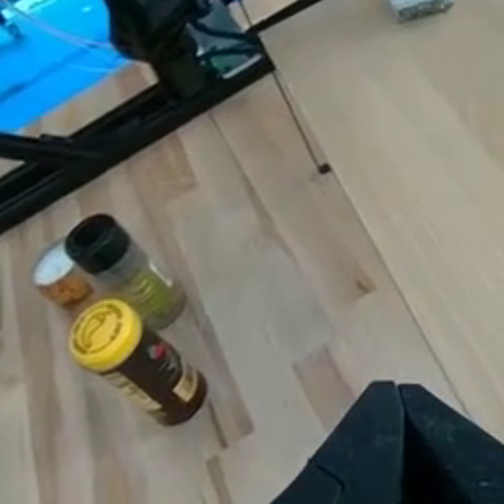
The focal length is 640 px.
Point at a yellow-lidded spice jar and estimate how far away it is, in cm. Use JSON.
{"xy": [119, 349], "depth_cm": 40.8}
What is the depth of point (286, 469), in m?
0.437
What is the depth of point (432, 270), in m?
0.307
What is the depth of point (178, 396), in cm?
46.3
